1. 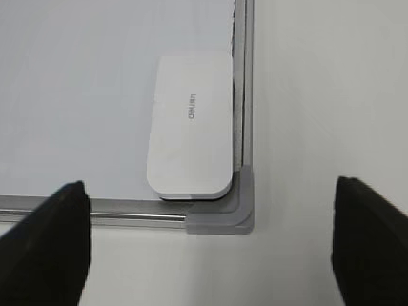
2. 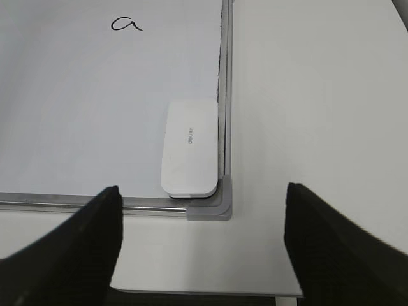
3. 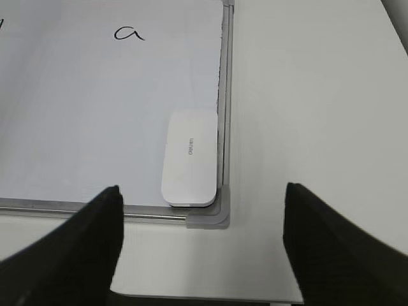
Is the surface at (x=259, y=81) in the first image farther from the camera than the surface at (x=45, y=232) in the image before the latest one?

yes

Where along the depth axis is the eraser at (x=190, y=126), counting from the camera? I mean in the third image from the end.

349 millimeters

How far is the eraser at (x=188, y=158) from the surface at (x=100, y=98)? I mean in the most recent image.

180 millimeters

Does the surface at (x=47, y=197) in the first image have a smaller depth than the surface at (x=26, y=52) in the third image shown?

yes

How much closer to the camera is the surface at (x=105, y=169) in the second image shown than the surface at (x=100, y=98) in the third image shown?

82 millimeters

